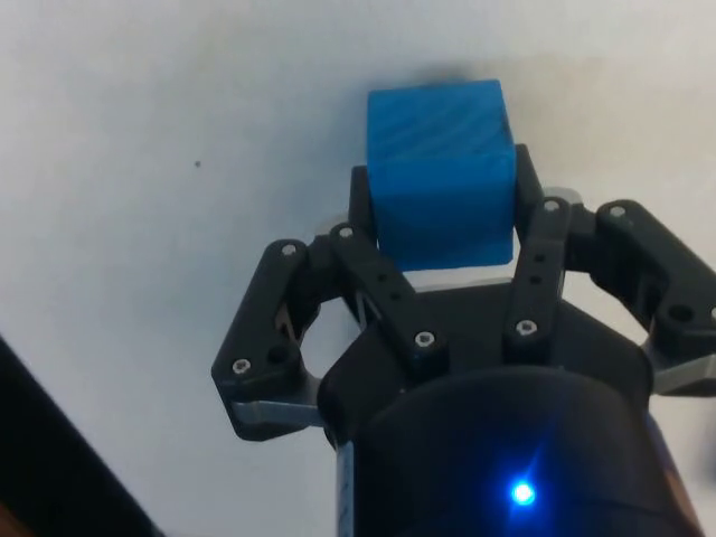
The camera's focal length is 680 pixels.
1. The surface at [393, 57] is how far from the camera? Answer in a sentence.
The surface at [393, 57] sits about 10.7 inches away.
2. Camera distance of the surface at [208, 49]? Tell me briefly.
Approximately 10.9 inches.
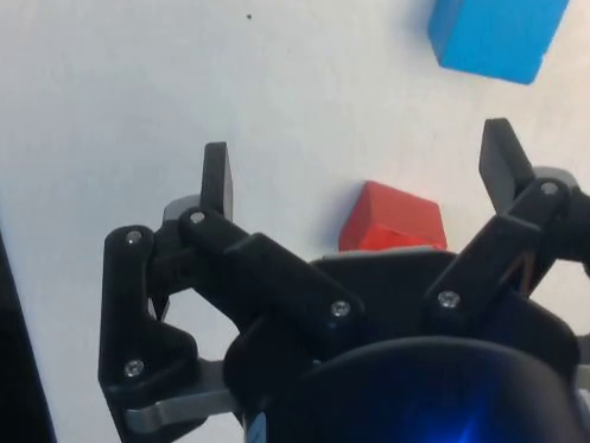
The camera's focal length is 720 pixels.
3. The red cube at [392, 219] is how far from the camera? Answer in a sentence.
The red cube at [392, 219] sits about 17.1 inches away.
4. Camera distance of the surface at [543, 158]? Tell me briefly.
Approximately 17.7 inches.
